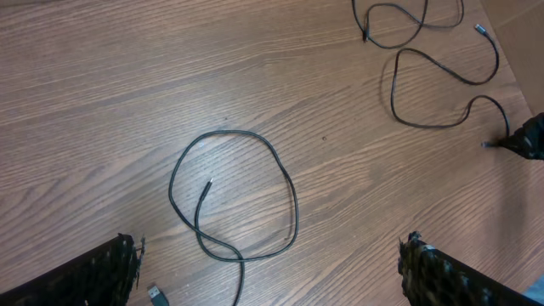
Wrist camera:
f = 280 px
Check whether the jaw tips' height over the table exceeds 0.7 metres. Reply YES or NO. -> NO.
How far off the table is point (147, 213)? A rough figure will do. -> Approximately 0.00 metres.
